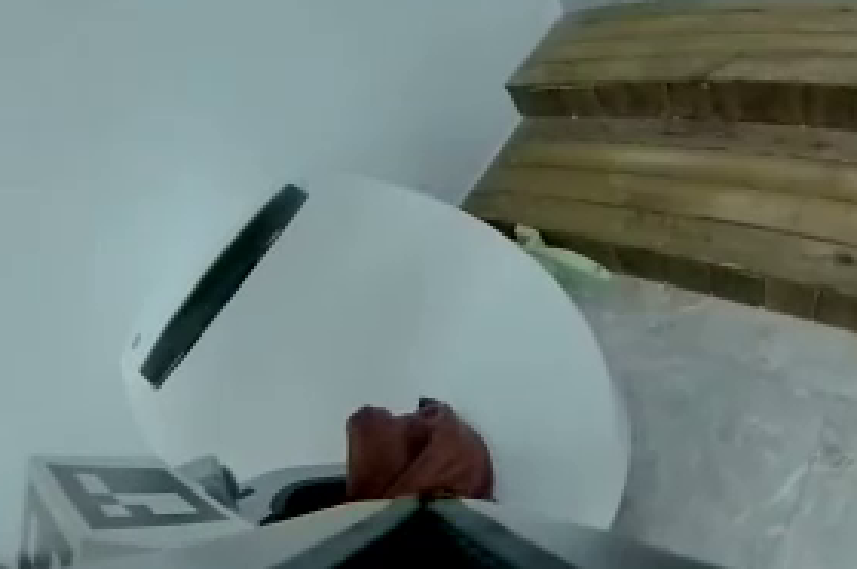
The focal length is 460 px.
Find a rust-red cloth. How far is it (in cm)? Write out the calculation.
Pixel: (420, 451)
Edges: (349, 450), (484, 447)
Size in pixels = √((484 − 349)² + (450 − 447)²) = 135 px
Actual size ≈ 7.6 cm
Depth = focal length × actual size / size in pixels = 460 × 7.6 / 135 = 25.9 cm
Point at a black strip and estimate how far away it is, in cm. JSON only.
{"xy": [252, 246], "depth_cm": 54.1}
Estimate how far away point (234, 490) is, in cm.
18.9
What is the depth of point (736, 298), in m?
0.682
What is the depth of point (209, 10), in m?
0.634
